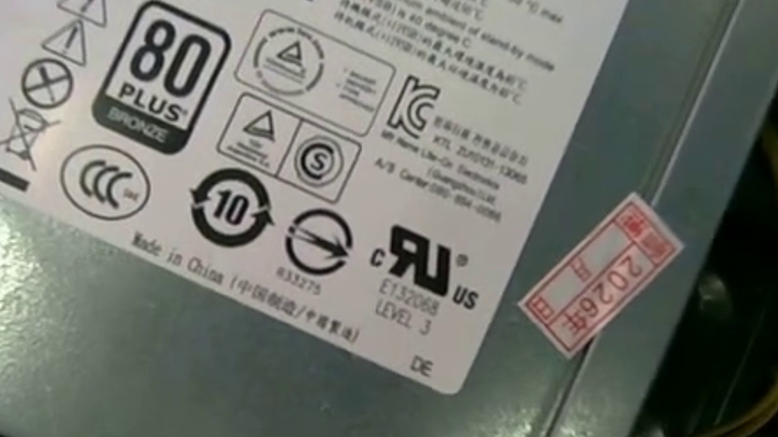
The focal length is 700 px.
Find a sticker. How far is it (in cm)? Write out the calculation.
Location: (583, 293)
Edge pixels: (545, 332), (659, 218)
Span in the image = √((659 - 545)² + (332 - 218)²) = 161 px
True span ≈ 1.5 cm
Depth = focal length × true span / span in the image = 700 × 1.5 / 161 = 6.5 cm
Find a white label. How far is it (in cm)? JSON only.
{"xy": [294, 72], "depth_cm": 6.2}
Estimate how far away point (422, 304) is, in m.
0.06
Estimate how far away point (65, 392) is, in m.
0.06
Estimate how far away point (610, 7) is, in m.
0.06
